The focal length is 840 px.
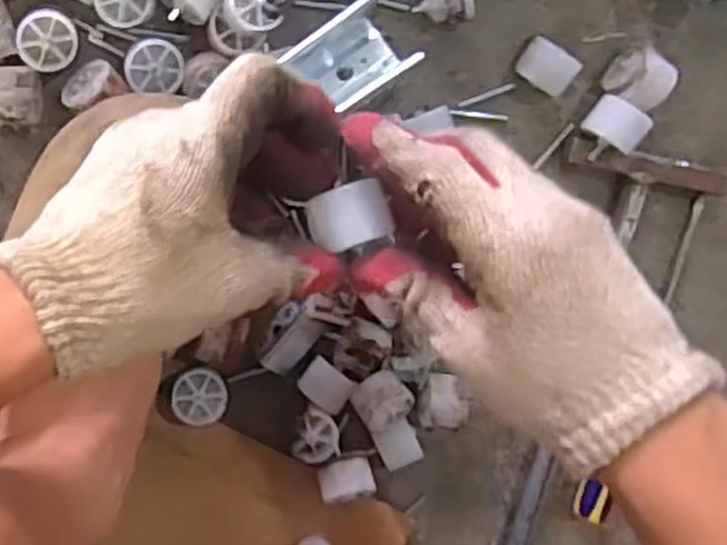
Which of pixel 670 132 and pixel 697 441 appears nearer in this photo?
pixel 697 441

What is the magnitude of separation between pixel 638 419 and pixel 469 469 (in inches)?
11.85

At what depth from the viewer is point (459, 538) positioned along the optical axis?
61.2cm

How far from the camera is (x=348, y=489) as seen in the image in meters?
0.556

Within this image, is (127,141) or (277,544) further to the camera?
(277,544)

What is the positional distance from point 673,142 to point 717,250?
0.080 m

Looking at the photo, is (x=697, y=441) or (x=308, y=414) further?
(x=308, y=414)

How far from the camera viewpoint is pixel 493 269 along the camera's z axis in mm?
315

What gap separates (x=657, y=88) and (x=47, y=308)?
39.9cm

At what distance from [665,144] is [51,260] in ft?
1.399

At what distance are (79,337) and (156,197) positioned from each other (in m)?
0.057

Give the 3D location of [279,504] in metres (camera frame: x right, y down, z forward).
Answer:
(-0.058, 0.153, 0.570)

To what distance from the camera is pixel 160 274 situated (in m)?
0.299

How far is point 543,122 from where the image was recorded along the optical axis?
55.7cm

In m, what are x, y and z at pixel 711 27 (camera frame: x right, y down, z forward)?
(0.217, -0.157, 0.565)

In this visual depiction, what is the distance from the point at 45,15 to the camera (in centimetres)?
45.5

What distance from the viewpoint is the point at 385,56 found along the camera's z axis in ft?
1.534

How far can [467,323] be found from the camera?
0.338m

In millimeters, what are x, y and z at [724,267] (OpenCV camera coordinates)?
(236, -6, 608)

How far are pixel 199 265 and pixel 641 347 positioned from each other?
0.533 ft

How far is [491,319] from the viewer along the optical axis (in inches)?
12.84
